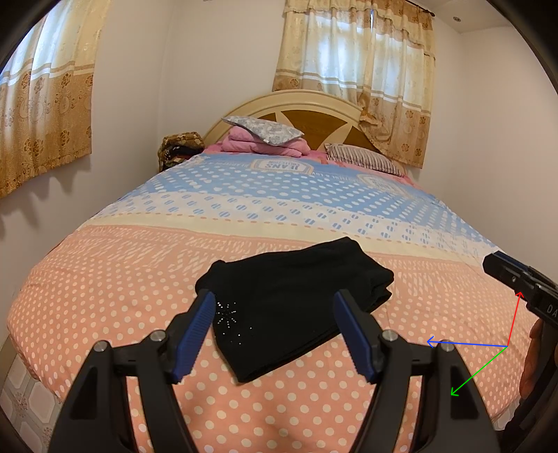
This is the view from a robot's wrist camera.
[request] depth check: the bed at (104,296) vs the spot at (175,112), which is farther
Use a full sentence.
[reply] Looking at the bed at (104,296) and the spot at (175,112), the one further back is the spot at (175,112).
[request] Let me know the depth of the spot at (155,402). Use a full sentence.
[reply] The spot at (155,402) appears at a camera distance of 0.042 m.
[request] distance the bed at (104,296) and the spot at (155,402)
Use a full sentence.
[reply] The bed at (104,296) and the spot at (155,402) sit about 0.301 m from each other.
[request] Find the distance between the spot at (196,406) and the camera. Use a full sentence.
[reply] The spot at (196,406) appears at a camera distance of 0.161 m.
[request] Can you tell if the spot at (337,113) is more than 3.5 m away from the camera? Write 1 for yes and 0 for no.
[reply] 0
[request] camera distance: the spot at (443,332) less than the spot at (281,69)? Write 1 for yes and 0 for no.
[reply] 1
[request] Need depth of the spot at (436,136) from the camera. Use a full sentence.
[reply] From the lens, the spot at (436,136) is about 1.611 m away.
